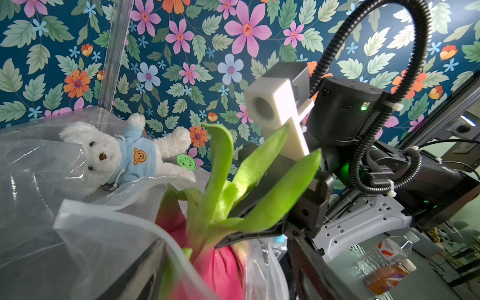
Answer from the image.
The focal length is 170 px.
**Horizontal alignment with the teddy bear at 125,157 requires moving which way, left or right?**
left

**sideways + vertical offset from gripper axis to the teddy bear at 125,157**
left by 24.8 cm, down by 10.3 cm

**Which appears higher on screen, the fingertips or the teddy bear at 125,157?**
the teddy bear at 125,157

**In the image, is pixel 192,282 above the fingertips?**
no

